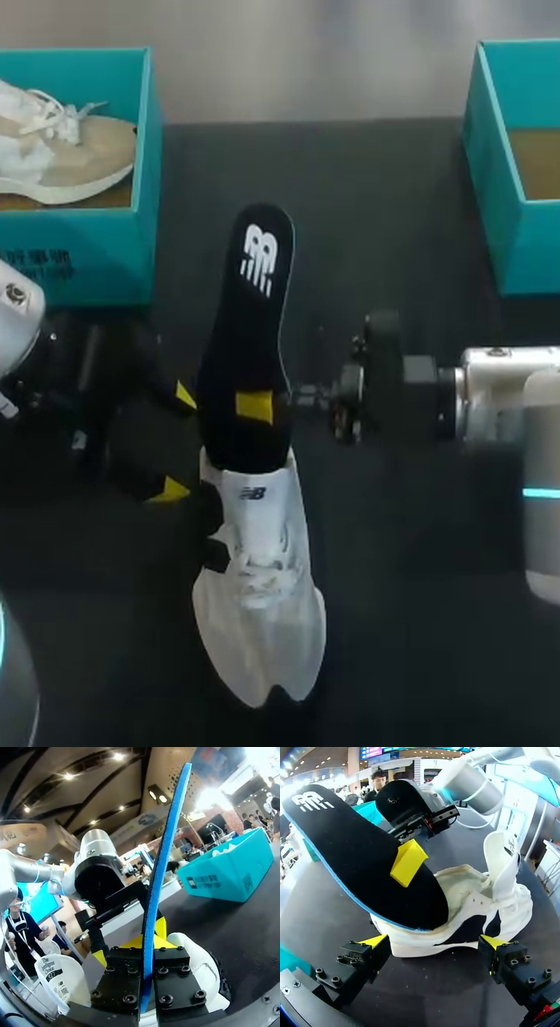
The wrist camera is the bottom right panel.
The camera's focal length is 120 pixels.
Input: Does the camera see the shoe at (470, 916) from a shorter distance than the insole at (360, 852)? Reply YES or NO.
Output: NO
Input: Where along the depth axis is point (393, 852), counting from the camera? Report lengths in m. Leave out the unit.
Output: 0.111
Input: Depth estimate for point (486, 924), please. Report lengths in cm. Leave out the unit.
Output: 13.6
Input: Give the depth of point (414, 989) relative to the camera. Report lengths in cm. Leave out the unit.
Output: 14.1
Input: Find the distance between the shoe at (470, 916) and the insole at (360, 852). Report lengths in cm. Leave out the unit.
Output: 12.6
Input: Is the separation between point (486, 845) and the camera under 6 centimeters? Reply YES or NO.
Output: NO
